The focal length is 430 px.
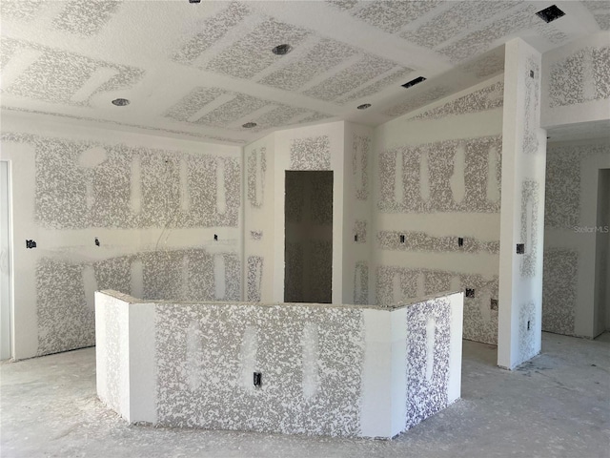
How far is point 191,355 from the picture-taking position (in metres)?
2.84

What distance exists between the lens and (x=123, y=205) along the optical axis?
5.00 m

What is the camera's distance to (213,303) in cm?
283

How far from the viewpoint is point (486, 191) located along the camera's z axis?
4.98 m

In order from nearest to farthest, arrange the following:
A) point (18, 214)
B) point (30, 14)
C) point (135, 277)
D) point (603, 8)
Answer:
point (30, 14)
point (603, 8)
point (18, 214)
point (135, 277)

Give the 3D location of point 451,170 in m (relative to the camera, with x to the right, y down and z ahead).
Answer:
(1.78, -0.71, 5.27)

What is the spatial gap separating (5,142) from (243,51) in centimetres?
259

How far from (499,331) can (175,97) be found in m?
3.88

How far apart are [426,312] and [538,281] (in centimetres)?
224

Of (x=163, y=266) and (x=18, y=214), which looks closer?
(x=18, y=214)

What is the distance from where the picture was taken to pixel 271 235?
5.80 metres

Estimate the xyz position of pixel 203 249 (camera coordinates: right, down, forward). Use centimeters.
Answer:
(-136, 27, 580)

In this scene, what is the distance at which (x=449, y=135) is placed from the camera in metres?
5.30

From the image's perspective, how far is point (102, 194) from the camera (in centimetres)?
483

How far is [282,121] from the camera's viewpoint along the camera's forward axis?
17.6 feet

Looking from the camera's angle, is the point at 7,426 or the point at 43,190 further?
the point at 43,190

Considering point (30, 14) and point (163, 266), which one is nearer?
point (30, 14)

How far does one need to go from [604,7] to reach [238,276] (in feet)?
16.4

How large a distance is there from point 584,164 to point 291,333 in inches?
176

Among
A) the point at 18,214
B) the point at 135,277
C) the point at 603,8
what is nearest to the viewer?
the point at 603,8

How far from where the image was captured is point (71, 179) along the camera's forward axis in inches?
181

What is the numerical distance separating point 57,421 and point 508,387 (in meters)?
3.50

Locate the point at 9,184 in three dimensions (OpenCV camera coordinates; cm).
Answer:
(-292, -44, 427)
